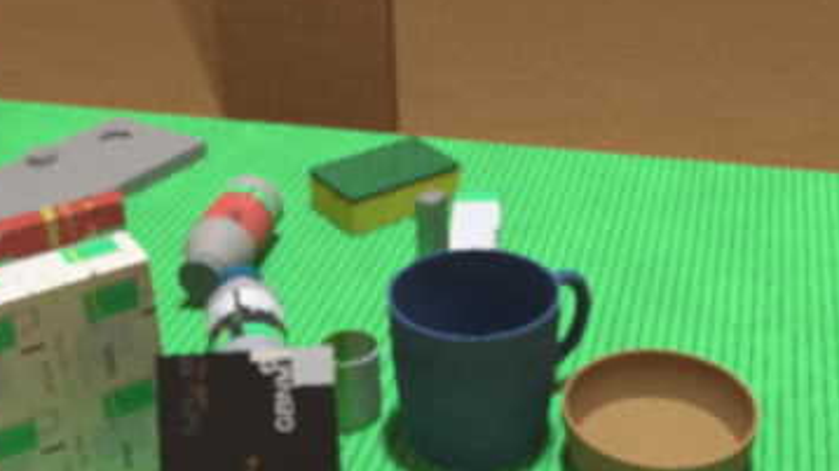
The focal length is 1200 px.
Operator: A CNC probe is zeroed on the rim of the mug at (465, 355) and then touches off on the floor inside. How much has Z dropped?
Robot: approximately 9 centimetres
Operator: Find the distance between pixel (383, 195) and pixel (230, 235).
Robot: approximately 13 centimetres
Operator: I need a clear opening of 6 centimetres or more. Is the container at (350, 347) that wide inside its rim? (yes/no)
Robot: no
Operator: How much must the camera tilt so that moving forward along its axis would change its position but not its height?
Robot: approximately 29°
